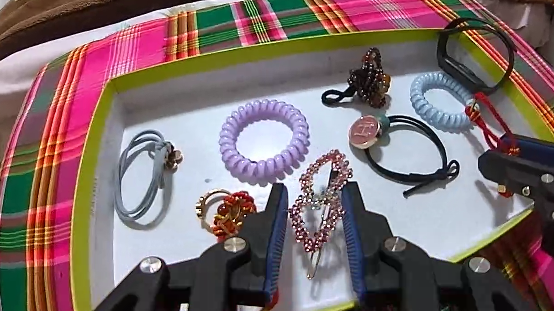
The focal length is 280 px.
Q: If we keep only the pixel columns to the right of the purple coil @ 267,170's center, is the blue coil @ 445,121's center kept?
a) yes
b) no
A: a)
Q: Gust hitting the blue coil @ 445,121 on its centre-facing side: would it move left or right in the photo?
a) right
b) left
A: a)
